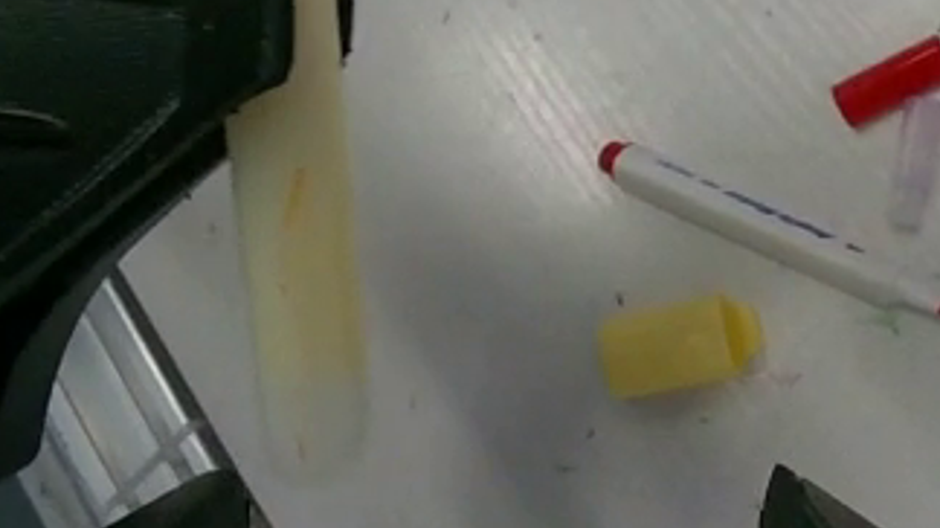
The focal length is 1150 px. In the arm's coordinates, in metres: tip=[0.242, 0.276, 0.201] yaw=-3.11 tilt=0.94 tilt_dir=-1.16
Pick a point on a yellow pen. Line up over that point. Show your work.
Yellow pen: pixel (288, 140)
Going straight down, the gripper lands at: (835, 408)
Gap right in the picture ≈ -0.031 m
Gap up in the picture ≈ 0.049 m
Picture right, in the arm's axes = (cos(yaw), sin(yaw)) = (cos(-3.11), sin(-3.11)) = (-1.000, -0.032)
Picture up, in the arm's axes = (-sin(yaw), cos(yaw)) = (0.032, -1.000)
Move = gap right · picture right + gap up · picture up = -0.031 · (-1.000, -0.032) + 0.049 · (0.032, -1.000) = (0.033, -0.048) m
Goal = tip + move = (0.242, 0.276) + (0.033, -0.048) = (0.275, 0.228) m
Length of the move = √(0.033² + (-0.048)²) = 0.058 m
Lined up already (within 0.02 m)? 0.058 ≥ 0.02, so no
